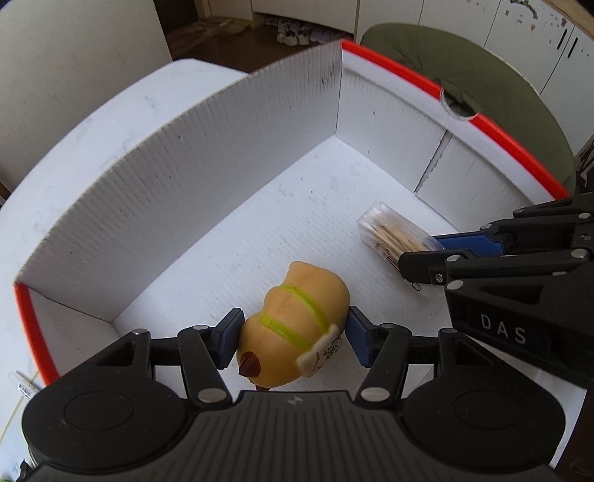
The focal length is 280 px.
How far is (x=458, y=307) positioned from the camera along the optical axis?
0.086 metres

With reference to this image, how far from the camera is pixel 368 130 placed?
222 millimetres

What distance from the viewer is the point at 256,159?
0.203 metres

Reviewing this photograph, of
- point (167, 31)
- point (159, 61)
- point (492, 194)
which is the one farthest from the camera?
point (167, 31)

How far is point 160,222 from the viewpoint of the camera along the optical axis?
0.170m

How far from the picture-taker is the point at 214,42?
5.893ft

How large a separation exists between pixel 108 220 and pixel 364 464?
6.46 inches

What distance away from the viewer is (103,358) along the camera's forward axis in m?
0.067

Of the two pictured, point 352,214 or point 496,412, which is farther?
point 352,214

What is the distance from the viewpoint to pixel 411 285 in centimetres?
19.6

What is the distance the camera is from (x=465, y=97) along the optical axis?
13.56 inches

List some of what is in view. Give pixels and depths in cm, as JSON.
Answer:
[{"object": "white table", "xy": [111, 108], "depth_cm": 31.1}]

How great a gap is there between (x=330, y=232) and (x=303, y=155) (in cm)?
8.2

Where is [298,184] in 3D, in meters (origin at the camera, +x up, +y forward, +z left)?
(0.055, 0.236, -0.003)

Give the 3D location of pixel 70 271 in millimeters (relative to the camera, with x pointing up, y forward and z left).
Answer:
(-15, 128, 137)

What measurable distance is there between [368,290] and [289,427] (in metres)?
0.158

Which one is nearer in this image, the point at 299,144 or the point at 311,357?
the point at 311,357

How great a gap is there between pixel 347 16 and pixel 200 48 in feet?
3.969
